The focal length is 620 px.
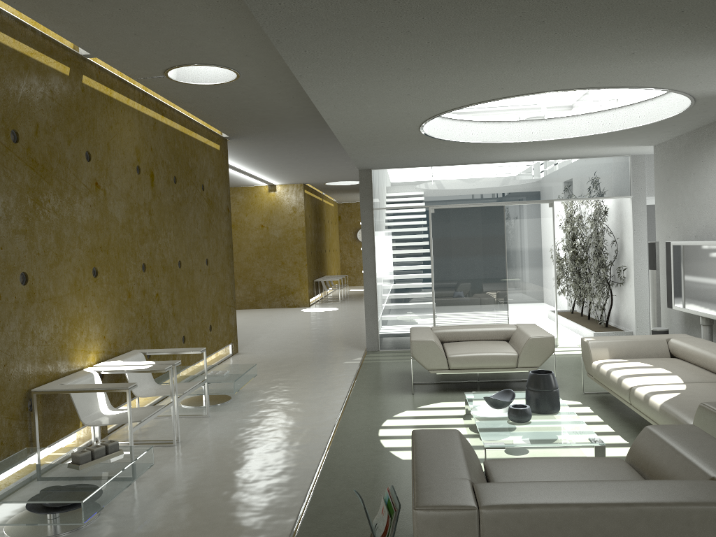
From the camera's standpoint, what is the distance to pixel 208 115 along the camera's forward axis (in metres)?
7.82

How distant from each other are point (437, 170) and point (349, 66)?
5351 mm

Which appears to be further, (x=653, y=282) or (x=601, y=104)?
(x=653, y=282)

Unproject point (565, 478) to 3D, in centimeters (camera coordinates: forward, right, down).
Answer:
(295, 98, 100)

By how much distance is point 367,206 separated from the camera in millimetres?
9187

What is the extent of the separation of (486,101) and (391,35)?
189 cm

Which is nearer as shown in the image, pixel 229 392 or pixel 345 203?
pixel 229 392

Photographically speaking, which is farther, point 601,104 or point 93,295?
point 601,104

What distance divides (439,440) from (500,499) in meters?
0.76

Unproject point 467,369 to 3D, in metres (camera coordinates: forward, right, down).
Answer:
(6.42, 1.13, 1.05)

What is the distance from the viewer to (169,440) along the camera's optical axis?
5210mm

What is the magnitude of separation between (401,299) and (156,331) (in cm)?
380

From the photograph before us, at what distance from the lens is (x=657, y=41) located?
3.65 m

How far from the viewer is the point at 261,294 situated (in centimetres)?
1664

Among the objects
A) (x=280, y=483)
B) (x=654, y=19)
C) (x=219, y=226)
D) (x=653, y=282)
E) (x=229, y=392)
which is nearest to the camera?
(x=654, y=19)

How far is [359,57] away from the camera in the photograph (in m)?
3.71

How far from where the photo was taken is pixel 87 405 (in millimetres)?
4662

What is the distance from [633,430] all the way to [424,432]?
256cm

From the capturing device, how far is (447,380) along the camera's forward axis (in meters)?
7.09

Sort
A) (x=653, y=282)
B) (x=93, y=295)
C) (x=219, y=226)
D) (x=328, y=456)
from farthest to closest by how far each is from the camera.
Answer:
(x=219, y=226), (x=653, y=282), (x=93, y=295), (x=328, y=456)

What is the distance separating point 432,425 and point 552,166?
5.05 m

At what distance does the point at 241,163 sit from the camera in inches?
484

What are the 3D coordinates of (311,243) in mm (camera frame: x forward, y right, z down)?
(17421, -1306, -697)
